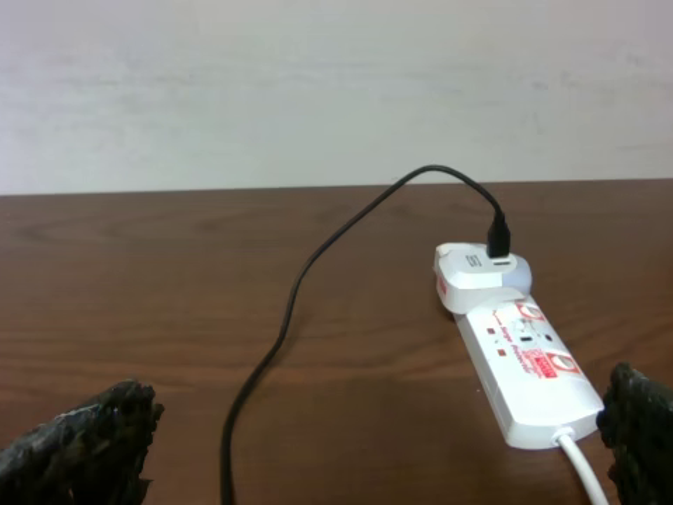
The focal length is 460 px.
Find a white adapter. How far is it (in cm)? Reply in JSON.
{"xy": [541, 393], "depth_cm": 28.2}
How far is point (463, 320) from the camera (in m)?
0.359
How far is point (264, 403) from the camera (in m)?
0.305
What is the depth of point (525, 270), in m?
0.348
